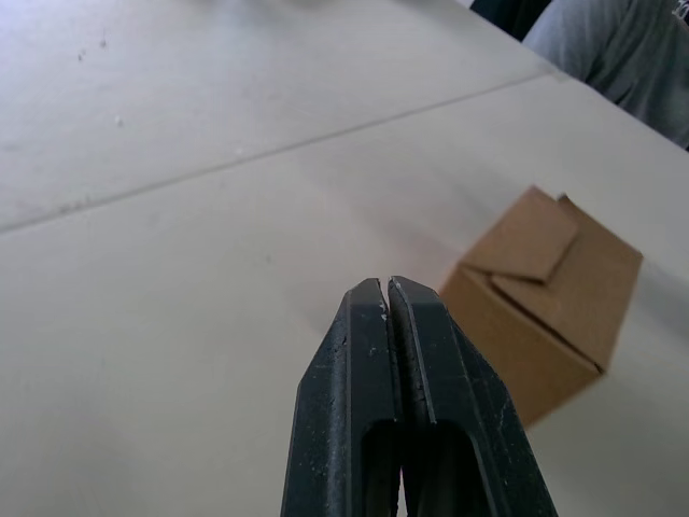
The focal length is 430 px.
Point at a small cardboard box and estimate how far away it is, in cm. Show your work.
Location: (539, 295)
Edges: (479, 240), (608, 363)
Span in the image = √((608 − 479)² + (363 − 240)²) = 178 px
True span ≈ 6.3 cm
Distance = focal length × true span / span in the image = 430 × 6.3 / 178 = 15.2 cm
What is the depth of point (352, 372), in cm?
6.4
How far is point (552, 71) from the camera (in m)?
0.662
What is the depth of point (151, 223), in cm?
21.3
